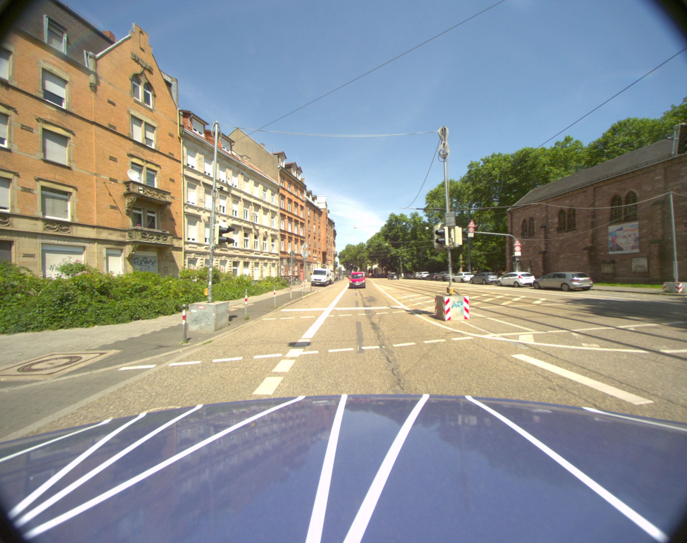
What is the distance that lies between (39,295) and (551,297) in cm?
2331

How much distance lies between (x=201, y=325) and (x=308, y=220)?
135ft

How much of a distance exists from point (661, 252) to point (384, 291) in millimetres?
21282

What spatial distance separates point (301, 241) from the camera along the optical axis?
141 feet

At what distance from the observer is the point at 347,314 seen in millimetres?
9609

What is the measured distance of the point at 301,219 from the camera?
142 feet

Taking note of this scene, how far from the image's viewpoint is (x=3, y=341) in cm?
606

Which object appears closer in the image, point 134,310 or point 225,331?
point 225,331

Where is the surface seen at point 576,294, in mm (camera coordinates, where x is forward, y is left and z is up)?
(17363, -16674, -1432)

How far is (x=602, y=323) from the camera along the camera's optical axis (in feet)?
24.0

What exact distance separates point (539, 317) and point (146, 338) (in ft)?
40.7

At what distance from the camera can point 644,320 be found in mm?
7654

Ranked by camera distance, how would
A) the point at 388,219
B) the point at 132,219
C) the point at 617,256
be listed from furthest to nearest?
the point at 388,219 → the point at 617,256 → the point at 132,219

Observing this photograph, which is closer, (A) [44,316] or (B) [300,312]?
(A) [44,316]

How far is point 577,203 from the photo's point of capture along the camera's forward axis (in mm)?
24528

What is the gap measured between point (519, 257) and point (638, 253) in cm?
1161

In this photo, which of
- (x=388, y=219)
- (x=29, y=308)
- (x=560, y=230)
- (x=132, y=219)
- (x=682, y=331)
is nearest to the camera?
(x=682, y=331)

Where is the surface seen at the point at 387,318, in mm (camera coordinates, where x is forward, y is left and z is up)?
(8835, -1566, -1603)

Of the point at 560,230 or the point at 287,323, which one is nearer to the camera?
the point at 287,323

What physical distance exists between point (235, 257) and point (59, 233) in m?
14.1

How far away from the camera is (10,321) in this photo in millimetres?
6535

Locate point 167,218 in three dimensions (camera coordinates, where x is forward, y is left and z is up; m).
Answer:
(20.41, 14.97, 4.69)

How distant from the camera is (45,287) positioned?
7756 mm
